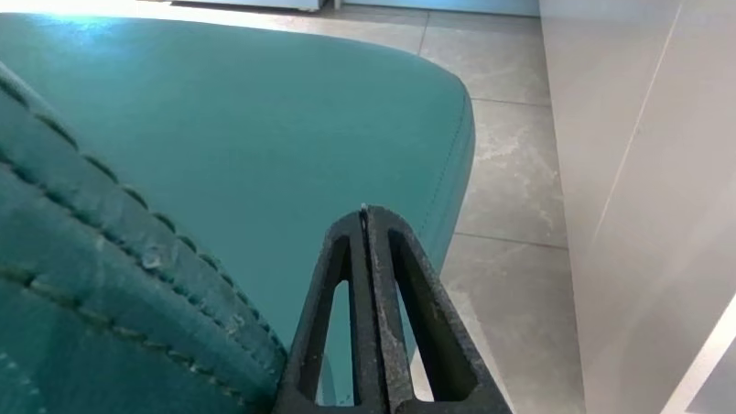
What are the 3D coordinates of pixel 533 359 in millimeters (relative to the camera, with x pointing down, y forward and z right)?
(259, 1007, 278)

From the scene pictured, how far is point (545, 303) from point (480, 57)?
1.03 m

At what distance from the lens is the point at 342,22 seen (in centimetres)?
209.0

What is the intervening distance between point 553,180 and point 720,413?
2.816ft

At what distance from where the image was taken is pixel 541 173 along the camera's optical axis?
4.673ft

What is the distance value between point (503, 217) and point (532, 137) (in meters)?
0.34

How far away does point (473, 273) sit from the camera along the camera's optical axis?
116.0cm

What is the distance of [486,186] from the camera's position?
4.510ft

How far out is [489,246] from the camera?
121.9 cm

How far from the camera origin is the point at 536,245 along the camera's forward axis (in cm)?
122.5

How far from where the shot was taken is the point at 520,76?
1.81 metres

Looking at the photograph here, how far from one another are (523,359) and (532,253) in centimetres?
26.5

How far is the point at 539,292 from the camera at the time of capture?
112.4cm

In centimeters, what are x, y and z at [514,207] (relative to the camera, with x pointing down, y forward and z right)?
(0.2, 132.5, 31.9)

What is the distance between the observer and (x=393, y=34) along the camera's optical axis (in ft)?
6.67

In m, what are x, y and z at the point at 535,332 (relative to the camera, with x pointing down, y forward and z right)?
(0.223, 1.051, 0.294)
